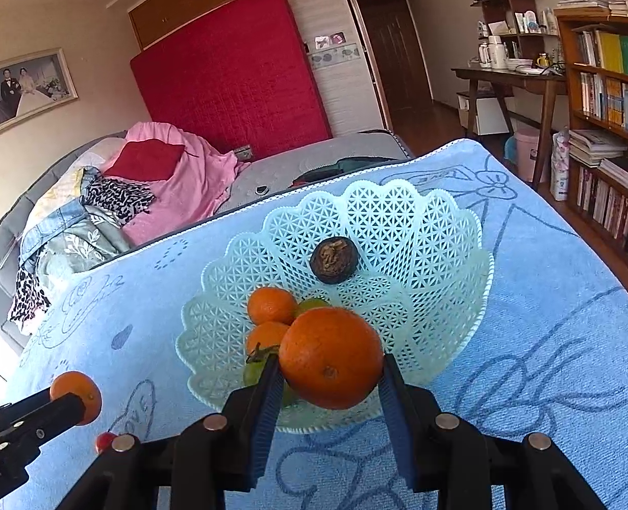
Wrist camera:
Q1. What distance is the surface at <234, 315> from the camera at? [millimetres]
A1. Approximately 248 mm

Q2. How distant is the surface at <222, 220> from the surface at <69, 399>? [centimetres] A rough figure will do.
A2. Approximately 39 cm

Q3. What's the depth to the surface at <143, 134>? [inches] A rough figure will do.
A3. Approximately 73 in

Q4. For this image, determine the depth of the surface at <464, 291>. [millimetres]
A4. Approximately 169 mm

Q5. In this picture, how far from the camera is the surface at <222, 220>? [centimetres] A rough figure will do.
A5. Approximately 49 cm

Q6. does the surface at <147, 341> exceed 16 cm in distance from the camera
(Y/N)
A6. Y

